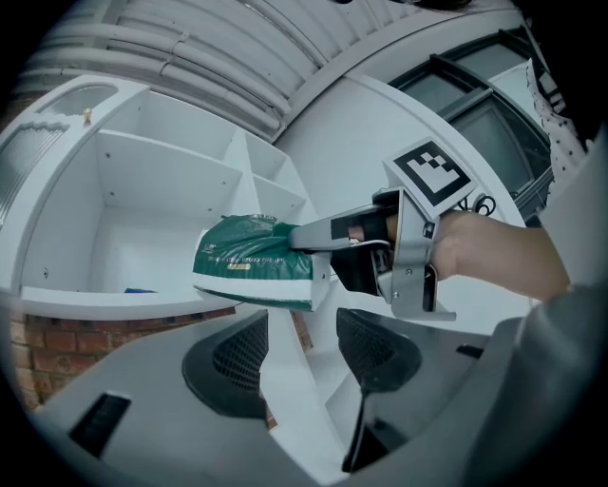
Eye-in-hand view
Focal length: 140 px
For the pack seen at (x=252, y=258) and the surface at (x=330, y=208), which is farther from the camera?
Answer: The surface at (x=330, y=208)
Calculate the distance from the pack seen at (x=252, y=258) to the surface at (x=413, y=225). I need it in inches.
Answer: Approx. 5.8 inches
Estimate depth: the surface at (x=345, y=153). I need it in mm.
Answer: Approx. 895 millimeters
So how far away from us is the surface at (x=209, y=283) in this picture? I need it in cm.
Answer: Approx. 14.9 centimeters
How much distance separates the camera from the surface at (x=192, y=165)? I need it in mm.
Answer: Approx. 276 millimeters
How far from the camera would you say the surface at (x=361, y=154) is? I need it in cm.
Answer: Approx. 82.6 centimeters
